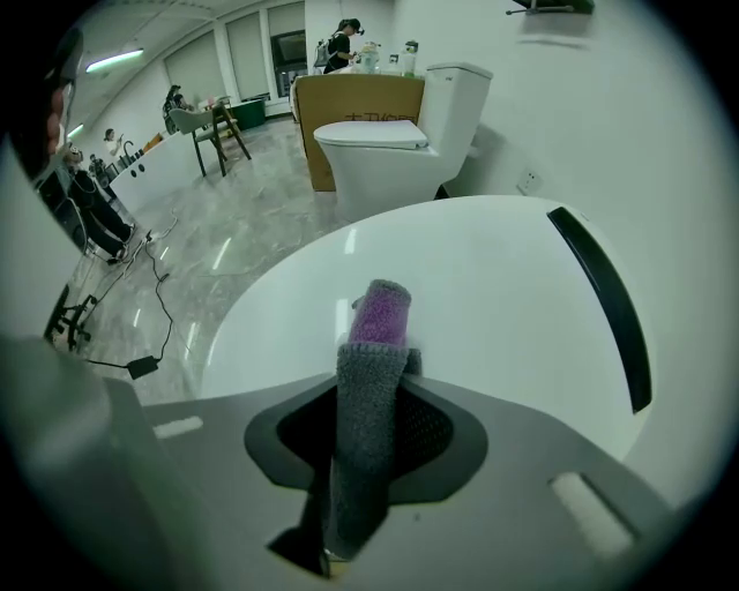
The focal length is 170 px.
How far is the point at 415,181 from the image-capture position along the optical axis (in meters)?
0.642

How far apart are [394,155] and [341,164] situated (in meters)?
0.211

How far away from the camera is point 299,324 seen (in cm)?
14.9

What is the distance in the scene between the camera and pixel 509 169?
45.8 centimetres

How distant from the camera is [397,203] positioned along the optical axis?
0.755 meters

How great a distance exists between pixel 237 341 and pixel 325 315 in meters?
0.092

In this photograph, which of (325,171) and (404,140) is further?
(325,171)

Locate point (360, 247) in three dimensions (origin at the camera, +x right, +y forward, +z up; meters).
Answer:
(-0.007, 0.183, 0.043)

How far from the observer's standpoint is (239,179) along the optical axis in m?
1.184

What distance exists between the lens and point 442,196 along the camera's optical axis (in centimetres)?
100.2

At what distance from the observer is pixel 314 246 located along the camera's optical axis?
0.188 m

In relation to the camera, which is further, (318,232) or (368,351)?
(318,232)

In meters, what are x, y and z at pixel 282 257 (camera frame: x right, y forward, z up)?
(-0.392, 0.755, 0.137)

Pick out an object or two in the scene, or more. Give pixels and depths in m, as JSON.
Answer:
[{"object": "grey-purple cloth", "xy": [379, 319], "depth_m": 0.094}]

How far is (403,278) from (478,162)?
865mm

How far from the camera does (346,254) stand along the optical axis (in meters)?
0.180

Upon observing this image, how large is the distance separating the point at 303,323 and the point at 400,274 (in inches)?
3.99

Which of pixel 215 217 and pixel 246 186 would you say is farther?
pixel 246 186
